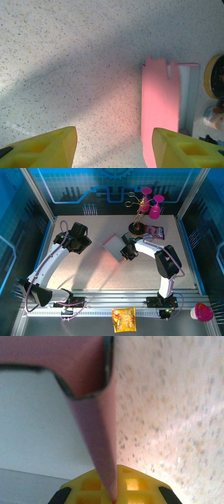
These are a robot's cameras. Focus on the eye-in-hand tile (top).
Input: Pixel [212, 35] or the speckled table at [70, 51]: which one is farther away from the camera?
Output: pixel [212, 35]
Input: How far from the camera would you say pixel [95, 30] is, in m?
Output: 0.305 metres
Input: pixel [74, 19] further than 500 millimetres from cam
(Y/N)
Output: N
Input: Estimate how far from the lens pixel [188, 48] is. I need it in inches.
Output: 16.2 inches
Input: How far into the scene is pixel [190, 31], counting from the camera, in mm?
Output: 406 millimetres
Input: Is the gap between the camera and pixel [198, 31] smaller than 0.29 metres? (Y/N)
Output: N
